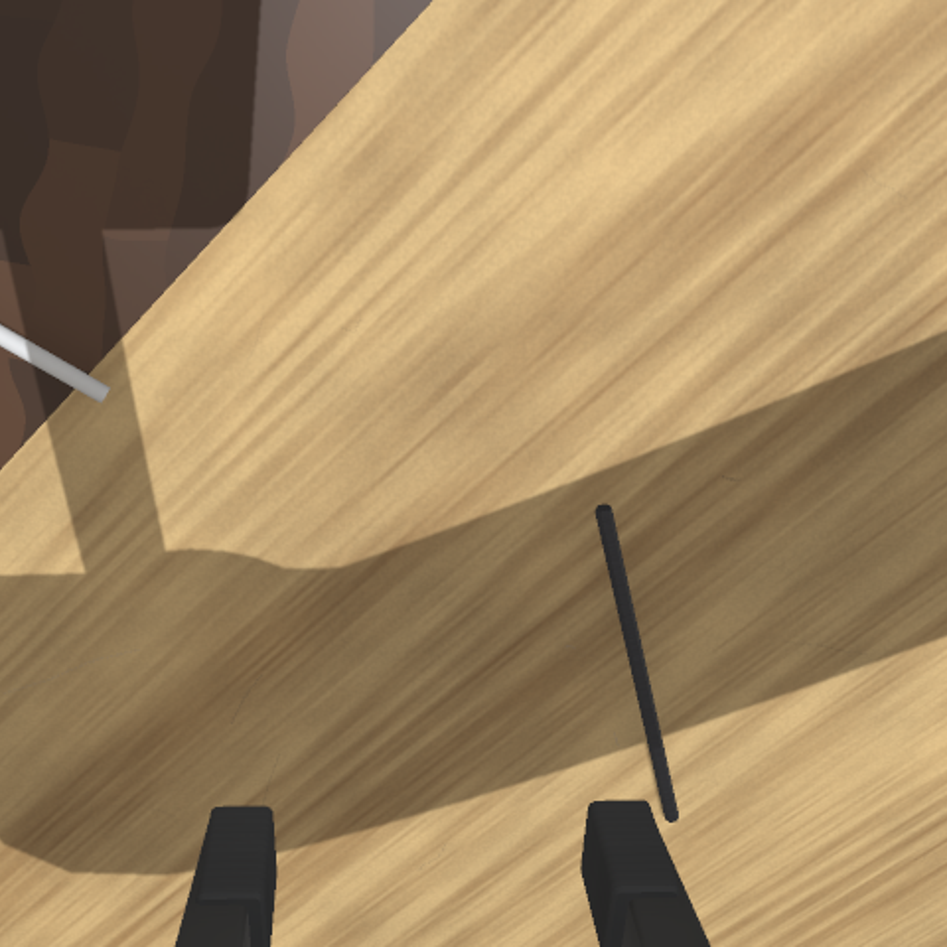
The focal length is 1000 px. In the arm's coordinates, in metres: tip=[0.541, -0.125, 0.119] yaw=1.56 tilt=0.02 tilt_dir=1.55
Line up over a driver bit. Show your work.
Driver bit: at (636, 657)
Going straight down, the gripper lands at: (400, 584)
Gap right in the picture ≈ 0.046 m
Gap up in the picture ≈ -0.017 m
Picture right, in the arm's axes = (cos(yaw), sin(yaw)) = (cos(1.56), sin(1.56)) = (0.011, 1.000)
Picture up, in the arm's axes = (-sin(yaw), cos(yaw)) = (-1.000, 0.011)
Move = gap right × picture right + gap up × picture up = 0.046 × (0.011, 1.000) + (-0.017) × (-1.000, 0.011) = (0.018, 0.046) m
Target = tip + move = (0.541, -0.125) + (0.018, 0.046) = (0.559, -0.079) m
Distance to move = √(0.018² + 0.046²) = 0.049 m
Already lined up (within 0.02 m)? 0.049 ≥ 0.02, so no
